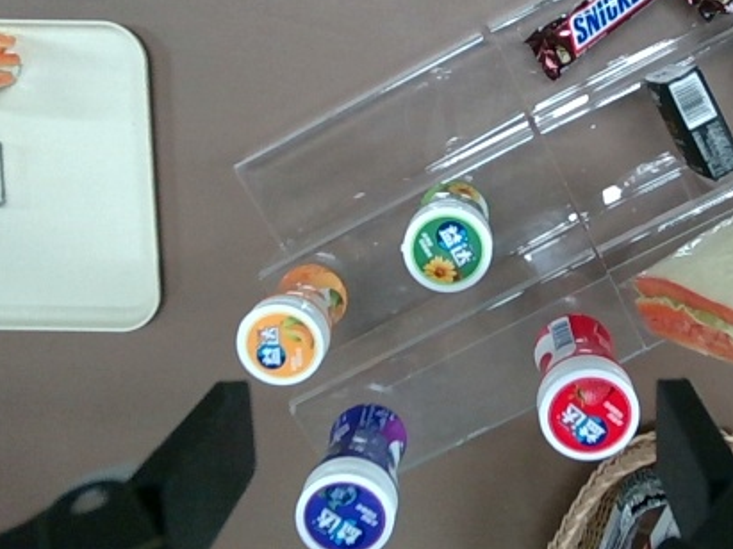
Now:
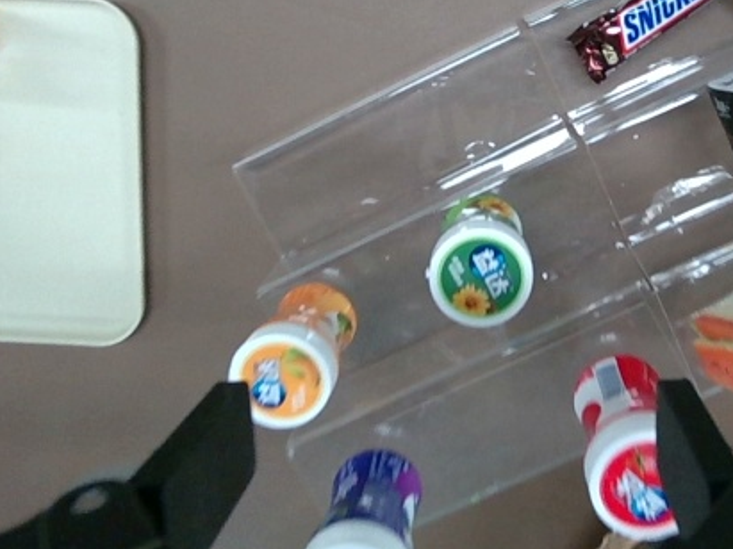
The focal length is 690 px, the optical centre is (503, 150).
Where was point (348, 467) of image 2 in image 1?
[342, 419]
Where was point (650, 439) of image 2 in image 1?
[590, 377]
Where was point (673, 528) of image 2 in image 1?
[611, 450]
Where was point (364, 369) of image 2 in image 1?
[355, 339]
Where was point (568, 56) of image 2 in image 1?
[526, 57]
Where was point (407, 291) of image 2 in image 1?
[393, 272]
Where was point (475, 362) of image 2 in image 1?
[449, 325]
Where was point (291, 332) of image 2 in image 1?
[288, 303]
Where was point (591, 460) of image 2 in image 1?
[541, 396]
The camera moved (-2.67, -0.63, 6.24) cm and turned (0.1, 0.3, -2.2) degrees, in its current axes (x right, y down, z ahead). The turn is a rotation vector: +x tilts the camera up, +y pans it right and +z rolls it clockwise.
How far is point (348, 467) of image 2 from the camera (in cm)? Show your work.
Same point in image 1: (342, 419)
Lens distortion: small
With the camera's turn undone = (342, 419) rotated by (-0.1, -0.3, 2.2) degrees = (328, 414)
Disparity in y = 414 - 467 = -53 px
Pixels from centre = 414 - 150 = 264 px
Depth = (focal length * move down - pixels from centre * move ahead) / disparity = (690 * (-0.63) - 264 * 6.24) / (-53) = (-434.7 - 1647.36) / (-53) = -2082.06 / (-53) = 39.3 cm
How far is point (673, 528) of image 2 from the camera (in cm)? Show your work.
Same point in image 1: (611, 450)
Lens distortion: small
With the camera's turn undone = (611, 450) rotated by (-0.1, -0.3, 2.2) degrees = (596, 455)
Disparity in x = 596 - 673 = -77 px
Pixels from centre = 596 - 503 = 93 px
Depth = (focal length * move right - pixels from centre * move ahead) / disparity = (690 * (-2.67) - 93 * 6.24) / (-77) = (-1842.3 - 580.32) / (-77) = -2422.62 / (-77) = 31.5 cm
